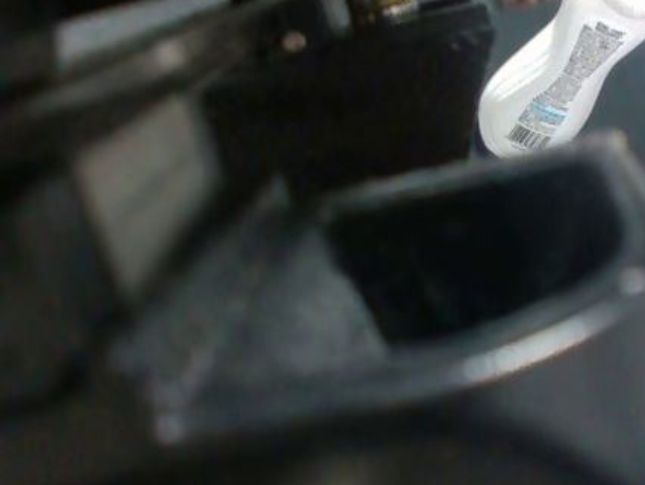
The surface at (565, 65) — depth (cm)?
About 38.9 centimetres

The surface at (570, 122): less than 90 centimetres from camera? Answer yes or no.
Yes

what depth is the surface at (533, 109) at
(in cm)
About 41.7 centimetres

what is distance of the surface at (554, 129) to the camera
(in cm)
About 42.4 centimetres

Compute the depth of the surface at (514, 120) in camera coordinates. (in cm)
About 42.7 centimetres

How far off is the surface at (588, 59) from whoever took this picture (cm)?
About 38.1 centimetres

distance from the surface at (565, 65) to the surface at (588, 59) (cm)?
About 1.1 centimetres

